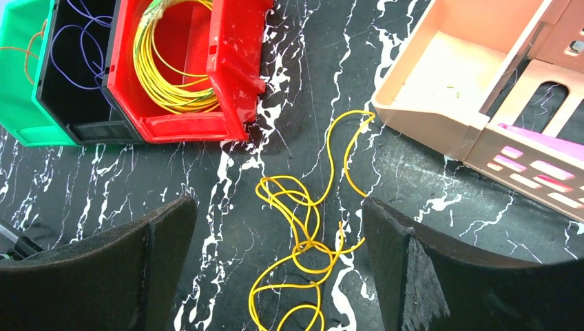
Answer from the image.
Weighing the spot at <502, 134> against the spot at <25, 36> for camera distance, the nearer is the spot at <502, 134>.
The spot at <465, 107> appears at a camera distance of 211 mm.
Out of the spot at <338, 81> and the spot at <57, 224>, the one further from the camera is the spot at <57, 224>.
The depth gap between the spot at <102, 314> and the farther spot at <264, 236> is 191 mm.
